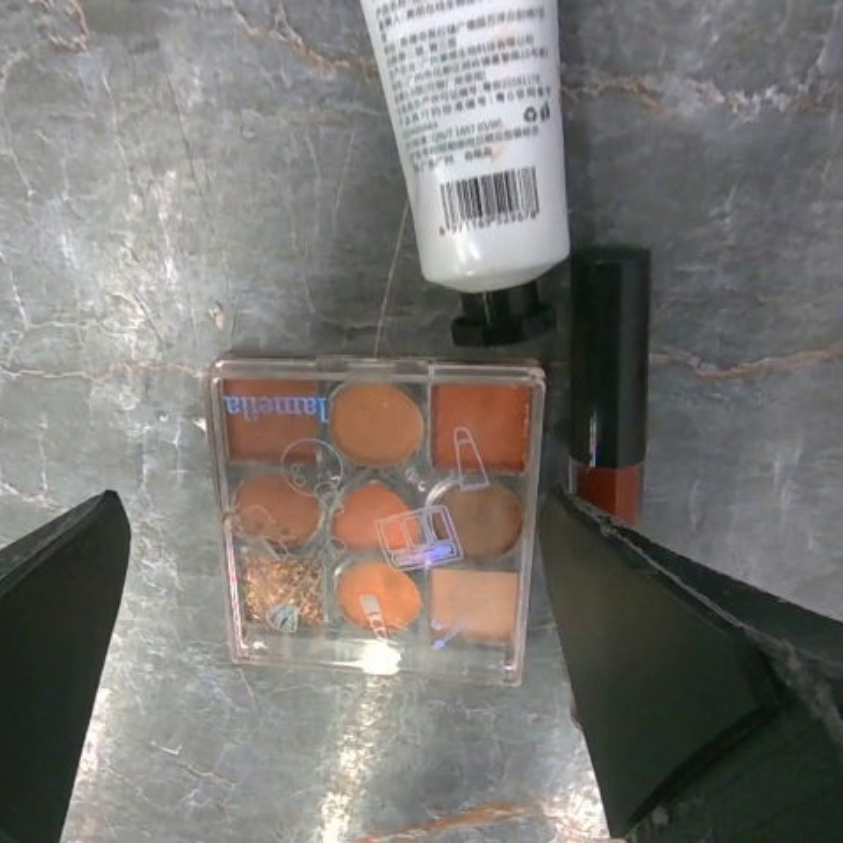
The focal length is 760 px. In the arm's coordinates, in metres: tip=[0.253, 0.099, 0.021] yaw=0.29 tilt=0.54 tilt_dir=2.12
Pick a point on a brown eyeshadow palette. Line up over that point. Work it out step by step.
Brown eyeshadow palette: pixel (378, 452)
Spot straight below the gripper: (340, 486)
Gap right in the picture ≈ 0.008 m
Gap up in the picture ≈ 0.008 m
Picture right, in the arm's axes = (cos(yaw), sin(yaw)) = (cos(0.29), sin(0.29)) = (0.958, 0.286)
Picture up, in the arm's axes = (-sin(yaw), cos(yaw)) = (-0.286, 0.958)
Move = gap right × picture right + gap up × picture up = 0.008 × (0.958, 0.286) + 0.008 × (-0.286, 0.958) = (0.005, 0.010) m
Goal = tip + move = (0.253, 0.099) + (0.005, 0.010) = (0.258, 0.109) m
Distance to move = √(0.005² + 0.010²) = 0.011 m
Lined up already (within 0.02 m)? 0.011 < 0.02, so yes
